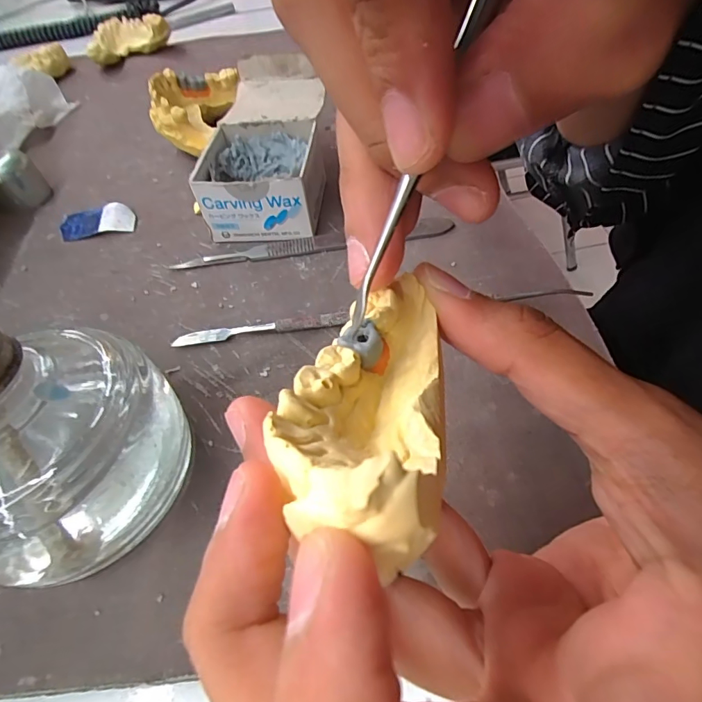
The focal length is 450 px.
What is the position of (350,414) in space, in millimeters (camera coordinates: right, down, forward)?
(0, 11, 80)

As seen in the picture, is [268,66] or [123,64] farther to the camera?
[123,64]

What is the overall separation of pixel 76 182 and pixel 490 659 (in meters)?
0.328

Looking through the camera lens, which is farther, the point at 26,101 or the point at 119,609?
the point at 26,101

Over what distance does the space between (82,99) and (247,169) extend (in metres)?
0.218

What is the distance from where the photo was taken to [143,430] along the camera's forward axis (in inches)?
5.88

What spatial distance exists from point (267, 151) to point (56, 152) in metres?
0.175

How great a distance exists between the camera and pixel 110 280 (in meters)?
0.226

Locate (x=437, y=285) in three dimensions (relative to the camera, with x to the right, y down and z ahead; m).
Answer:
(0.019, -0.014, 0.098)

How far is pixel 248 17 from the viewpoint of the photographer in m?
0.483

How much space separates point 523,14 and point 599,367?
0.210ft

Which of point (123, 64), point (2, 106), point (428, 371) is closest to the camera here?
point (428, 371)

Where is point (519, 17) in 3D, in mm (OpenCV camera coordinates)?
(24, -47, 63)

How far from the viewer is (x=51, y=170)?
0.298 m

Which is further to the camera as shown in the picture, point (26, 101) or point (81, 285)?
point (26, 101)

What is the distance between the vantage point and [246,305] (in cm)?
20.8

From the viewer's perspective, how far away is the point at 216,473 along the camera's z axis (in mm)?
158

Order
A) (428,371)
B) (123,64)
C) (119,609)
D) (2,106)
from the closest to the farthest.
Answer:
1. (428,371)
2. (119,609)
3. (2,106)
4. (123,64)

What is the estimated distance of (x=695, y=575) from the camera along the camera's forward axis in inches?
2.52

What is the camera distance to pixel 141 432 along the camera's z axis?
0.149 meters

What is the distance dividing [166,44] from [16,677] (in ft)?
1.587

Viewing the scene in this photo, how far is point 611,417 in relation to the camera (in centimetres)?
9.0

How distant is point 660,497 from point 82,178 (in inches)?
13.18
